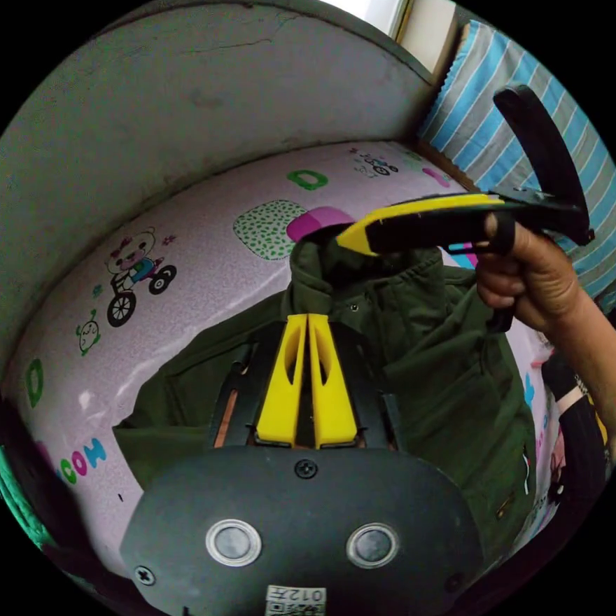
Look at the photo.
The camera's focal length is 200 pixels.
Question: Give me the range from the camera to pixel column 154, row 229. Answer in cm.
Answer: About 29.3 centimetres

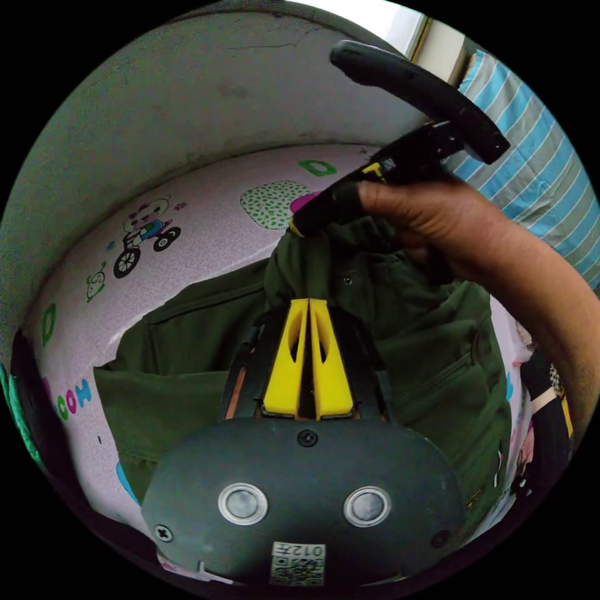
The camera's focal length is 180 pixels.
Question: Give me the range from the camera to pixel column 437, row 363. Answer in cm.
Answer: About 15.8 centimetres

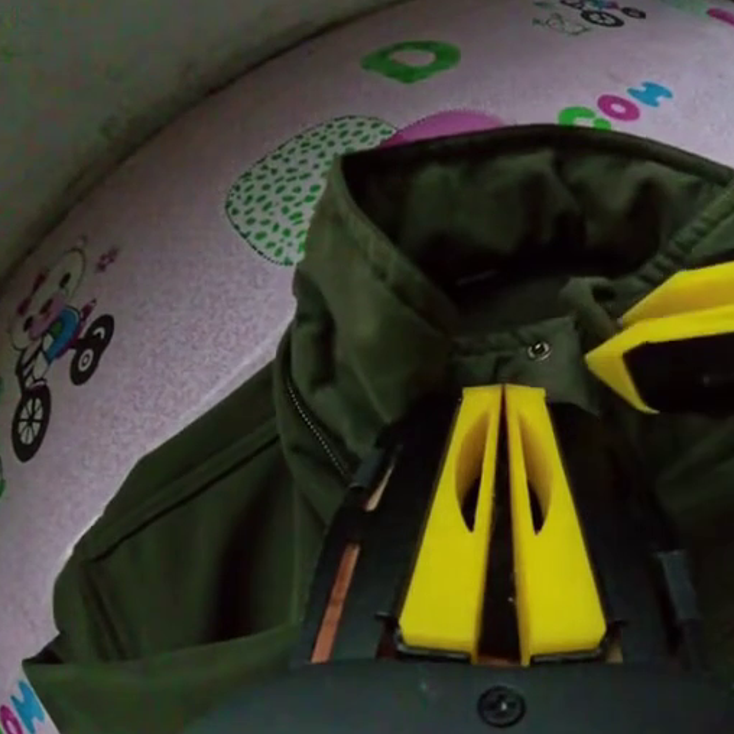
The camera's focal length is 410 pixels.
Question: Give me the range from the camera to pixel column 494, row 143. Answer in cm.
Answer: About 18.0 centimetres

